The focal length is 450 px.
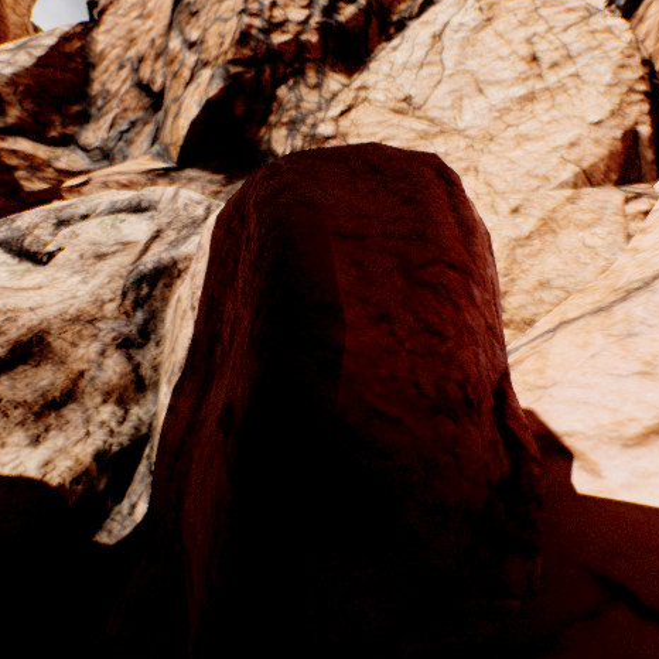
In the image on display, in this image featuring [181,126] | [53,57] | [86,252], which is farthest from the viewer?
[53,57]

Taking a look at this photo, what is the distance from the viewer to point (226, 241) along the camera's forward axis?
377 cm

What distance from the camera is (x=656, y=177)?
12978 millimetres

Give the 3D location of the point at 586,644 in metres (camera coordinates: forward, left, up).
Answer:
(2.75, -1.59, -1.93)

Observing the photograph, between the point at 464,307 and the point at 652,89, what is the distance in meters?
16.9

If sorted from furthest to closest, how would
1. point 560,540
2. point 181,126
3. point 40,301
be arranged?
point 181,126 → point 40,301 → point 560,540

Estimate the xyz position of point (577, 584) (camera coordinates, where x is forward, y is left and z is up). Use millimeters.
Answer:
(3119, -1753, -1784)

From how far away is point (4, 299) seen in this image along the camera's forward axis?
4855 mm

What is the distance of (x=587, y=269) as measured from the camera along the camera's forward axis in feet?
29.9

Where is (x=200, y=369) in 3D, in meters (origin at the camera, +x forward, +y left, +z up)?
(3.69, 0.99, -0.30)

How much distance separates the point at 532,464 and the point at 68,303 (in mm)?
4925

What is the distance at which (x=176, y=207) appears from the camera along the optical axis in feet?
20.3

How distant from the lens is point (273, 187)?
253 centimetres

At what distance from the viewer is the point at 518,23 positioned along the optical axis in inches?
605

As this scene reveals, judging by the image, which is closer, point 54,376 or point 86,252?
point 54,376

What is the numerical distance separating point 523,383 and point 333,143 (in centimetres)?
1014

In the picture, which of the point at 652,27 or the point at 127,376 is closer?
the point at 127,376

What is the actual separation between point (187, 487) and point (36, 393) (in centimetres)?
254

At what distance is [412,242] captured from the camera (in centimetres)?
231

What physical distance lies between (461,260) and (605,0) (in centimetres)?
2275

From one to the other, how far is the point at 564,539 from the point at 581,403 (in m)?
2.15

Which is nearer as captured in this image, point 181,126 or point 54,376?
point 54,376

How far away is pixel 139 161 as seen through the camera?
49.6 feet
